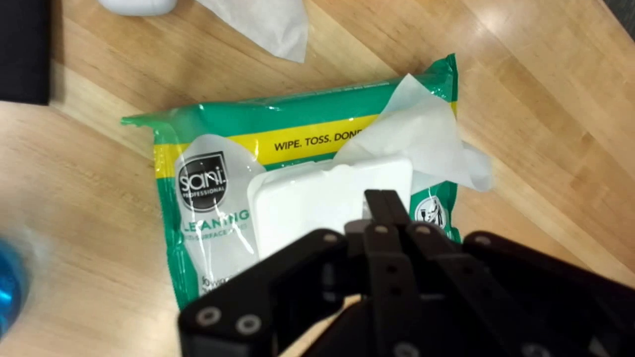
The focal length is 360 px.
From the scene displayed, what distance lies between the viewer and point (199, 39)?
0.249 m

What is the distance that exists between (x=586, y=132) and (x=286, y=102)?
0.319 metres

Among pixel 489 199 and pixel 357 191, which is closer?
pixel 357 191

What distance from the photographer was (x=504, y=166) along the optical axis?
34.6cm

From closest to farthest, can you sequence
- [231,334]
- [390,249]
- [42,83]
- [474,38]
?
[231,334] < [390,249] < [42,83] < [474,38]

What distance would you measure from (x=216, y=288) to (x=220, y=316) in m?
0.012

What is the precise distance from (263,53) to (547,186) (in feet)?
1.001

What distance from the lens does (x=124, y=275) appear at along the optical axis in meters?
0.268

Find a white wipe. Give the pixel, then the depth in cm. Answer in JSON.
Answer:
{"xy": [416, 134], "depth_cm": 22.6}

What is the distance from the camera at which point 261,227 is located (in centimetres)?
21.4

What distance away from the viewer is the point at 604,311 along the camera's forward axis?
0.302 feet

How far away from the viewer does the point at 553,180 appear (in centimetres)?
36.7

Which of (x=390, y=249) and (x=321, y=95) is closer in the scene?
(x=390, y=249)

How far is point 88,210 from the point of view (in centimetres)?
25.2

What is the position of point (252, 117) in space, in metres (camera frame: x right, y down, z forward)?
(-0.040, -0.038, 0.223)

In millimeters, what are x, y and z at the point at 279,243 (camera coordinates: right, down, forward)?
(-24, 39, 218)

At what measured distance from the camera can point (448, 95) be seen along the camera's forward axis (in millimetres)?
267

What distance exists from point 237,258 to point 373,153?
0.353 feet
